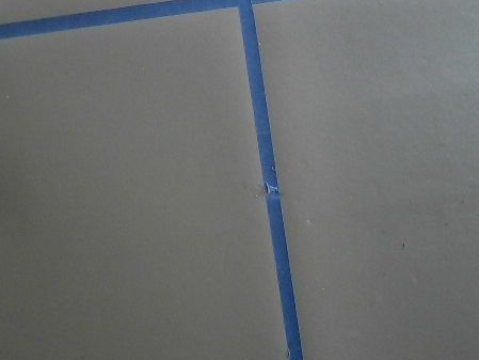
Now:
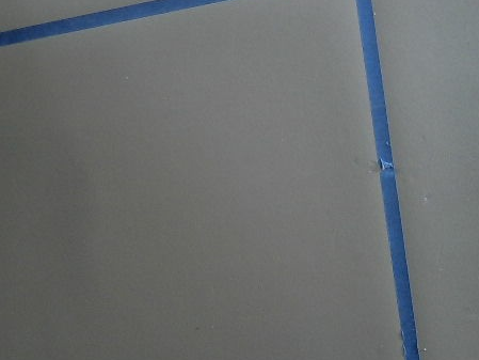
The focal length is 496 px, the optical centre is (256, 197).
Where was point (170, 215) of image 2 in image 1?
[53, 240]
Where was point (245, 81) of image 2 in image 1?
[133, 104]
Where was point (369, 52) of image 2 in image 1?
[255, 81]
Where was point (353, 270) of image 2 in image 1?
[241, 292]
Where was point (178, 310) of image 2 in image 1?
[62, 339]
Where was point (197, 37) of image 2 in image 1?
[83, 59]
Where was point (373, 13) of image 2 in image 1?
[258, 43]
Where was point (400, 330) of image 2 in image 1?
[287, 350]
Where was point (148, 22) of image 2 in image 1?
[31, 41]
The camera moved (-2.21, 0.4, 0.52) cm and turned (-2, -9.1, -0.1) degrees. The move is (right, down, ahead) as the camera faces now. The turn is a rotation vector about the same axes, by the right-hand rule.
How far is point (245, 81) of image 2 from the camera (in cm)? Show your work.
Match in image 1: (133, 104)
Lens distortion: small
With the camera's turn undone = (133, 104) rotated by (2, 9.1, 0.1) degrees = (214, 88)
Shift in x = 214 - 245 = -31 px
Pixels from centre = 214 - 256 = -42 px
Depth = (focal length * move right - pixels from centre * move ahead) / shift = (496 * (-2.21) - (-42) * 0.52) / (-31) = (-1096.16 - (-21.84)) / (-31) = -1074.32 / (-31) = 34.7 cm
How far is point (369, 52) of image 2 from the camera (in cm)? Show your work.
Match in image 1: (255, 81)
Lens distortion: small
With the camera's turn undone = (255, 81) rotated by (2, 9.1, 0.1) degrees = (335, 61)
Shift in x = 335 - 369 = -34 px
Pixels from centre = 335 - 256 = 79 px
Depth = (focal length * move right - pixels from centre * move ahead) / shift = (496 * (-2.21) - 79 * 0.52) / (-34) = (-1096.16 - 41.08) / (-34) = -1137.24 / (-34) = 33.4 cm
